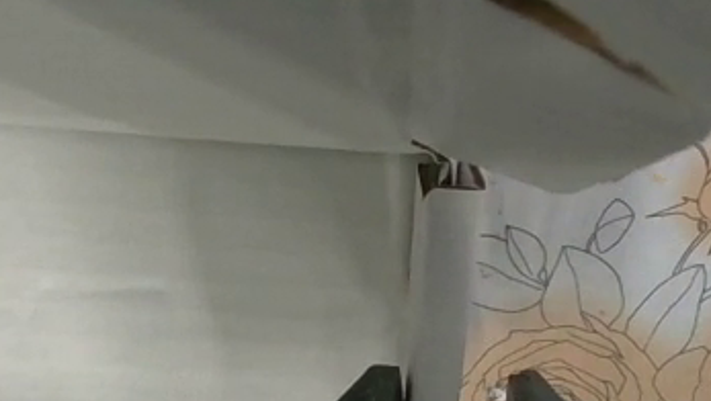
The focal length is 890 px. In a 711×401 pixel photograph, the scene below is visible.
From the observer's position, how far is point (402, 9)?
14.4cm

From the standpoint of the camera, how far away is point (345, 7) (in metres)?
0.14

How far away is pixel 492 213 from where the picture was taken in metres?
0.15

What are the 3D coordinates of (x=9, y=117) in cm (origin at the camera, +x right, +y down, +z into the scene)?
(-5.6, -1.3, 15.5)

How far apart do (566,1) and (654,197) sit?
0.123 ft

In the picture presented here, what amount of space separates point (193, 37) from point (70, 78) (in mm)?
21

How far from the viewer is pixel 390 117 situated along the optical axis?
150 millimetres

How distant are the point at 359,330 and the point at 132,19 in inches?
2.57

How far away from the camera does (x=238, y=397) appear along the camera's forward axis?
171 mm

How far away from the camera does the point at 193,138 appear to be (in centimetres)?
15.4

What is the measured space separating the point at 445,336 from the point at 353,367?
21mm

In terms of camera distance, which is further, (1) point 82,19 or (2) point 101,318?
(2) point 101,318

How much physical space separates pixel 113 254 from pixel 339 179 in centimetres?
4.3

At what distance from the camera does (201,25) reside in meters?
0.15

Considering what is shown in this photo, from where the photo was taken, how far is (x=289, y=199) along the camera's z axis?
0.16 m

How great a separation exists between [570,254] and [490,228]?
1.6cm

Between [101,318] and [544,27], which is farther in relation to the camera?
[101,318]

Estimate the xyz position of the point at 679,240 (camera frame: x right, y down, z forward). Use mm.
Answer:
(58, 7, 153)

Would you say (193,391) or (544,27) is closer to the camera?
(544,27)

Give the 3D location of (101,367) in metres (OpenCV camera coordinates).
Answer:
(-0.047, 0.032, 0.171)

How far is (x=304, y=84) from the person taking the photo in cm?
14.8
